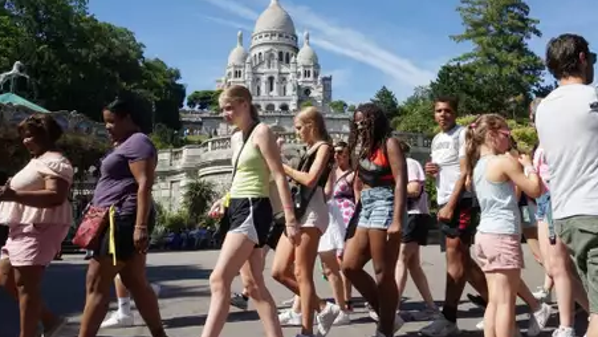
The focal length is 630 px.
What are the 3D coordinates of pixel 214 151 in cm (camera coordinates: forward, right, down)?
(3509, -468, -92)

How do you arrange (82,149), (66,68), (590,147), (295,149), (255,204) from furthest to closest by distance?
(66,68) > (295,149) > (82,149) > (255,204) > (590,147)

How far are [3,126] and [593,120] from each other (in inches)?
826

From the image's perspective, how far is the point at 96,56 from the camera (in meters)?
57.0

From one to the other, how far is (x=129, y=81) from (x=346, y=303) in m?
60.9

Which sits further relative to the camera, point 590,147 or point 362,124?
point 362,124

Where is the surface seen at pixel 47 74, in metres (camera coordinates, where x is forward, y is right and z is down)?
(52.97, -20.84, -7.75)

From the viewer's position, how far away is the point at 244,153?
437cm

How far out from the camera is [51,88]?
174ft

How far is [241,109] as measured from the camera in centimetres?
441

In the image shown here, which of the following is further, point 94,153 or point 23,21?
point 23,21

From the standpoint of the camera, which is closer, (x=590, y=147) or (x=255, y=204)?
(x=590, y=147)

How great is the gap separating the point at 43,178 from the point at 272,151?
1.66 m

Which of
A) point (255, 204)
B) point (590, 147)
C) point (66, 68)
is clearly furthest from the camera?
point (66, 68)

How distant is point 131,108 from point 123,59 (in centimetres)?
6121

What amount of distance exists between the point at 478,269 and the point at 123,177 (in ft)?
9.61

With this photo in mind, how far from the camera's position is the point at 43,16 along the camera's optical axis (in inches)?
2198

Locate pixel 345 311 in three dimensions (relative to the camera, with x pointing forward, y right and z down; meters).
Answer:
(5.99, 0.44, 1.34)

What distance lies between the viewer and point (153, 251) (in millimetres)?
22044

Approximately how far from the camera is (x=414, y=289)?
822cm

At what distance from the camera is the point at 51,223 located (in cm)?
454

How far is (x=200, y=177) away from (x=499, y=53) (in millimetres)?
23736

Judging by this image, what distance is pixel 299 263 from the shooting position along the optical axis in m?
4.78
